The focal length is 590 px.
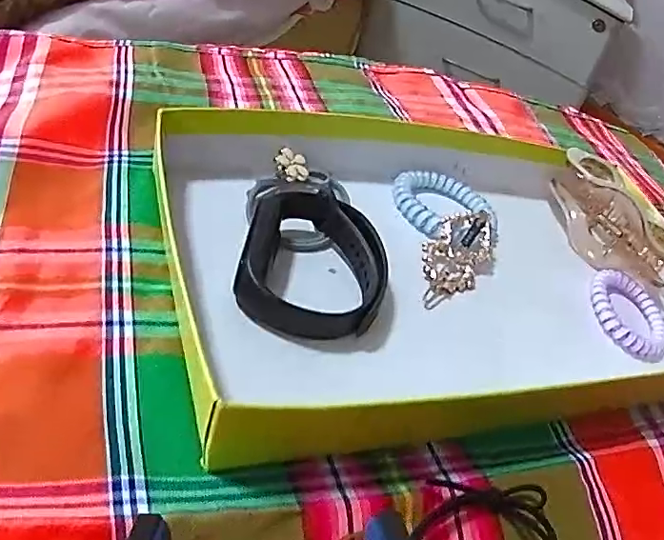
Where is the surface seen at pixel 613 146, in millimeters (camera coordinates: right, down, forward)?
(241, -114, 456)

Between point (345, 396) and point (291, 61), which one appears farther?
point (291, 61)

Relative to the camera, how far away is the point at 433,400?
0.16 meters

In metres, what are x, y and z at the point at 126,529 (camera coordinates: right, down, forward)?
(-0.054, 0.067, 0.136)

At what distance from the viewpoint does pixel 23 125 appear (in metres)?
0.24

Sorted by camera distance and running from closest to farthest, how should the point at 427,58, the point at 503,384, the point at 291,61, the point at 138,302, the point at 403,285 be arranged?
the point at 138,302, the point at 503,384, the point at 403,285, the point at 291,61, the point at 427,58

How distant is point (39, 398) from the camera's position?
6.18 inches

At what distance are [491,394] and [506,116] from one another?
0.29m

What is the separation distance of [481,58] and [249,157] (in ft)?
2.57

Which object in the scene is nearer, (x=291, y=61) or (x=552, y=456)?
(x=552, y=456)

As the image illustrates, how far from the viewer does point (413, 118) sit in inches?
13.71

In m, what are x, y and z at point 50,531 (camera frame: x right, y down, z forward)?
(-0.073, 0.067, 0.129)

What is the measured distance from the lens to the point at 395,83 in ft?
1.28

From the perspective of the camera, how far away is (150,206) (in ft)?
0.77

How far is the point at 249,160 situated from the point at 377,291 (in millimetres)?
93

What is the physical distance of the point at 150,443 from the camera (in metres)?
0.16

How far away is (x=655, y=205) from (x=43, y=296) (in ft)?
1.34

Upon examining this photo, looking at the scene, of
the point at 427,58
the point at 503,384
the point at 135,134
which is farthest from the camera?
the point at 427,58

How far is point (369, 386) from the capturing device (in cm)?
19.7

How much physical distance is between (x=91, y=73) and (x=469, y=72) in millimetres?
774

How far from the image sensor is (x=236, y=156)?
0.26m

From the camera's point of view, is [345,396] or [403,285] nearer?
[345,396]

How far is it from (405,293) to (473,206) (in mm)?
84
